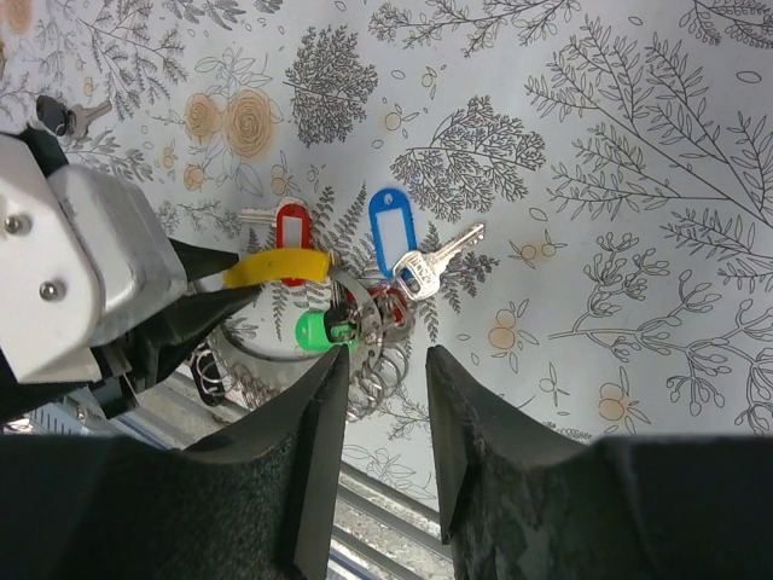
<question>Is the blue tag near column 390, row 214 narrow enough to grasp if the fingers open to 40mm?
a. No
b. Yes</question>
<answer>b</answer>
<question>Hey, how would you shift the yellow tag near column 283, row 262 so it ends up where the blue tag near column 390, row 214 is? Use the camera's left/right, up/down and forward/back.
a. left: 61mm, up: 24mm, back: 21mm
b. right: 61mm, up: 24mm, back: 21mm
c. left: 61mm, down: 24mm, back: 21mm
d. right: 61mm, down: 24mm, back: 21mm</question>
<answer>b</answer>
